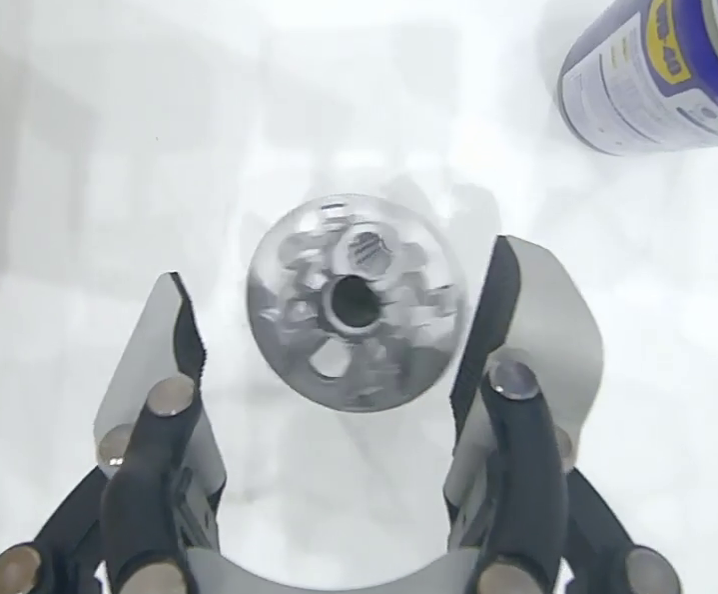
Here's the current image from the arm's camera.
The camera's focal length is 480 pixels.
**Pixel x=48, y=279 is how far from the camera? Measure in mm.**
209 mm

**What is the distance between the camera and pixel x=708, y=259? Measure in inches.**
6.3 in

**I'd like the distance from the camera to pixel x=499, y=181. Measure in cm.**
16.5 cm

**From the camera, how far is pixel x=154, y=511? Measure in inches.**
2.7 in

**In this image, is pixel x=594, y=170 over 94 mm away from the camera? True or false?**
true

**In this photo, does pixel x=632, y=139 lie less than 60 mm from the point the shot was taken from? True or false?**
false

